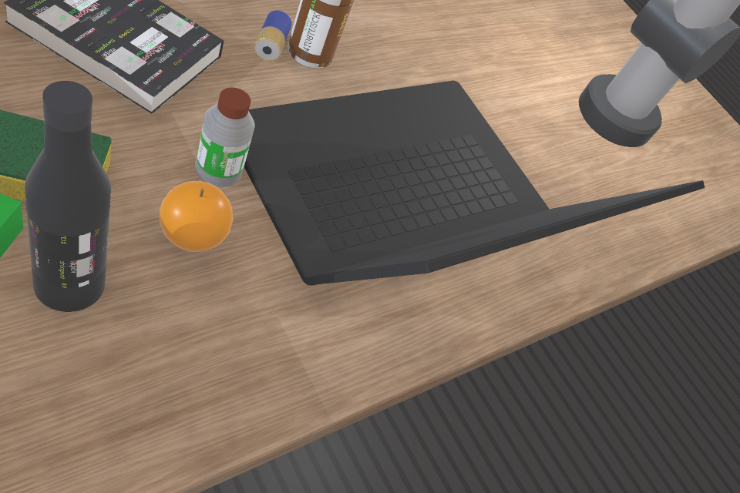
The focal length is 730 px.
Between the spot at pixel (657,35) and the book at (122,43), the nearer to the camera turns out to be the book at (122,43).
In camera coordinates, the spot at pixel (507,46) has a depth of 109 centimetres.
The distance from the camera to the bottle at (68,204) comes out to 52 centimetres.
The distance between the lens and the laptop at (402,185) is 83 centimetres.
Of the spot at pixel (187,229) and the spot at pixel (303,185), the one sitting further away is the spot at pixel (303,185).
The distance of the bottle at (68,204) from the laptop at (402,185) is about 40 centimetres.
